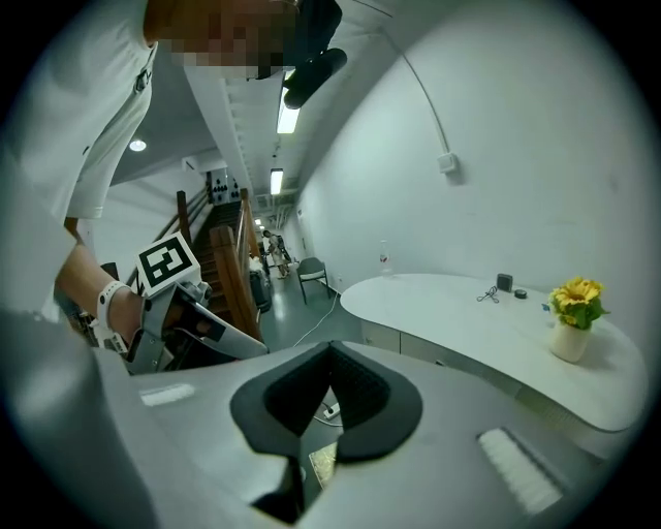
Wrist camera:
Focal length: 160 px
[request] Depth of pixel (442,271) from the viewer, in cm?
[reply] 73.9 cm
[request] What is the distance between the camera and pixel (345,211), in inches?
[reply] 66.4 in
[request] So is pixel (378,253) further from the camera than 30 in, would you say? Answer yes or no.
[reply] Yes
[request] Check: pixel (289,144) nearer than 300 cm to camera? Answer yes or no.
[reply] Yes
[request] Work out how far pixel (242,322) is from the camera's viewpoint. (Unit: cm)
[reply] 124.1 cm
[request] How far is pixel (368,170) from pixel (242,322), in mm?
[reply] 1673 mm
